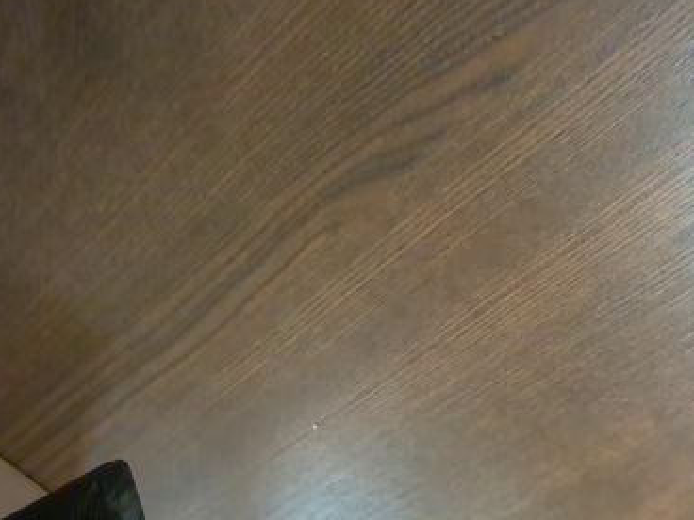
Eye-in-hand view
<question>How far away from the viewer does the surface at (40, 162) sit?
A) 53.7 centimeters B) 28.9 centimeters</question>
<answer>B</answer>
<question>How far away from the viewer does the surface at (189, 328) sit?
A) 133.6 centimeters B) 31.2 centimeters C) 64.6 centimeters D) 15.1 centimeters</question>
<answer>B</answer>
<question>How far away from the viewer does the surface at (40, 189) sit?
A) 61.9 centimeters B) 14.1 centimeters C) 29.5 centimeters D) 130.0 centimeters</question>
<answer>C</answer>
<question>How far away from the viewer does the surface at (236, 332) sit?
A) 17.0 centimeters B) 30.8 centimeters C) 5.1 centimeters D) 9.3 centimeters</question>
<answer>B</answer>
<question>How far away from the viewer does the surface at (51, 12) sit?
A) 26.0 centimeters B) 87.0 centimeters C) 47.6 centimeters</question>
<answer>A</answer>
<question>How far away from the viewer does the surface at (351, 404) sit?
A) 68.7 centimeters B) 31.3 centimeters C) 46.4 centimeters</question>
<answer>B</answer>
